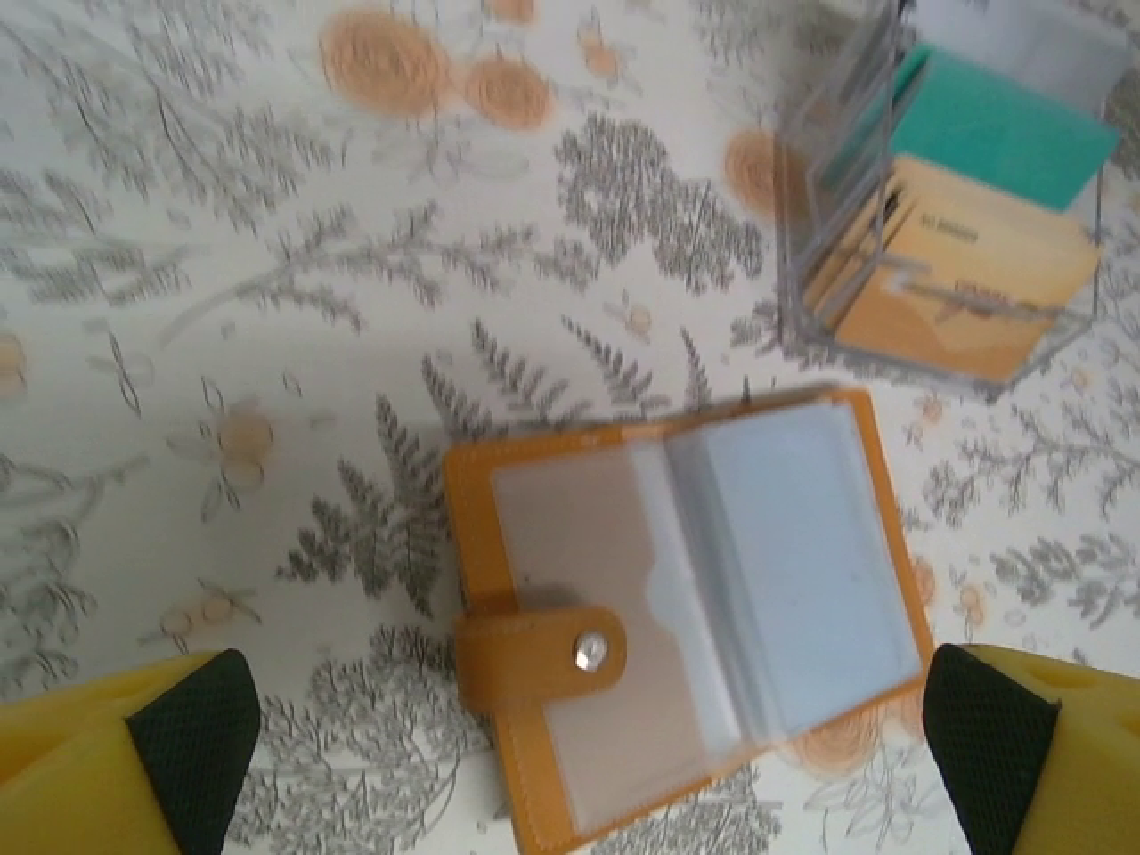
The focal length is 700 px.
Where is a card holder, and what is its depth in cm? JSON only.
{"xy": [688, 604], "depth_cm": 20.1}
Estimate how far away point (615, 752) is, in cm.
18.2
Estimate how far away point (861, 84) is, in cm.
23.8
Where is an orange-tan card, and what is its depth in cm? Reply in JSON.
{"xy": [973, 268], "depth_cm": 23.9}
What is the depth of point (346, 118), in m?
0.212
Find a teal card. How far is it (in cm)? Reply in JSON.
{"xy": [987, 132], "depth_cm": 23.3}
